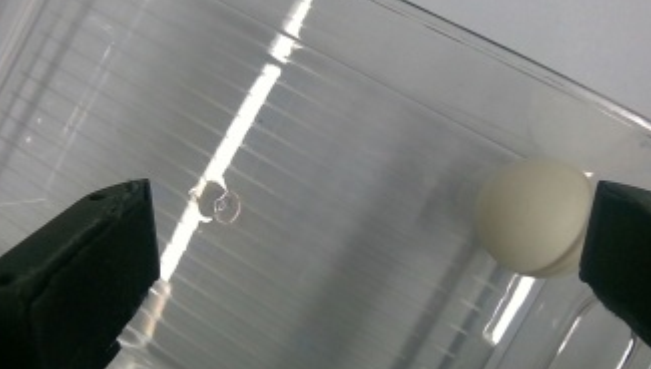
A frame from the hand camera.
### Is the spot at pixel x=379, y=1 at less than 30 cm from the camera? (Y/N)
Y

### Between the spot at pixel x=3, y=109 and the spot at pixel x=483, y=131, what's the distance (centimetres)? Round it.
22 cm

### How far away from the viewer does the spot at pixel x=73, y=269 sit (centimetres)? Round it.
6 cm

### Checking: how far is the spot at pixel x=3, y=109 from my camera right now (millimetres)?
201 mm

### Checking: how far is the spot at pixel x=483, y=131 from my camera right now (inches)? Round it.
7 in

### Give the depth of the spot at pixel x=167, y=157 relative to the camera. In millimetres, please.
190 mm

